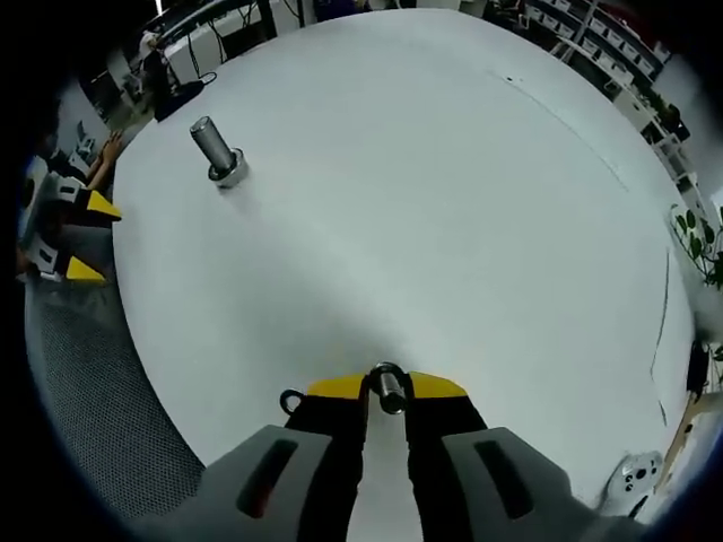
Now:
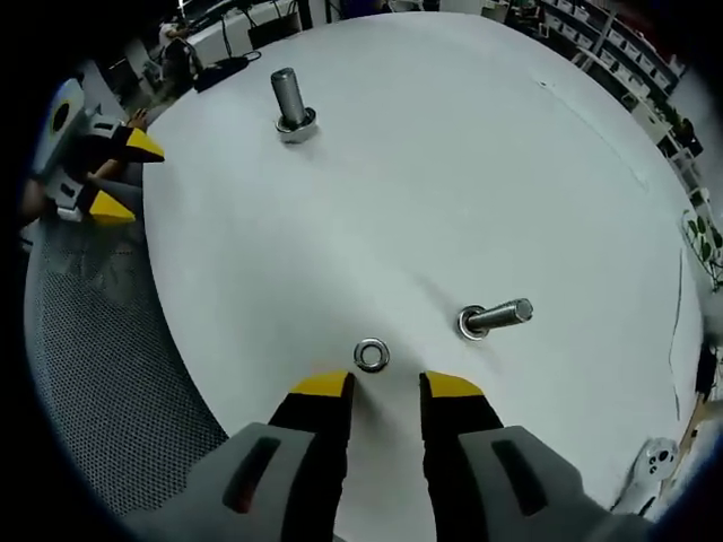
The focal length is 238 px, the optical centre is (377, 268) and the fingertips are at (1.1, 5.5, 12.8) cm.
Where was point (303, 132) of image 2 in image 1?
[234, 176]
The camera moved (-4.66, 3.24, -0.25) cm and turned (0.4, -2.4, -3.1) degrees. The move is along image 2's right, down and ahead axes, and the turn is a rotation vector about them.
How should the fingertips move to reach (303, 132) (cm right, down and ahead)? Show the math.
Match in image 1: (234, 176)
Lens distortion: too large to triangulate
Estimated depth ≈ 16.8 cm
Right of the camera ≈ -6.2 cm
Down from the camera ≈ -11.4 cm
From the fingertips = (right, down, depth) - fingertips = (-6.2, -11.4, 16.8) - (1.1, 5.5, 12.8) = (-7.3, -16.9, 4.0) cm
Between the fingers? no
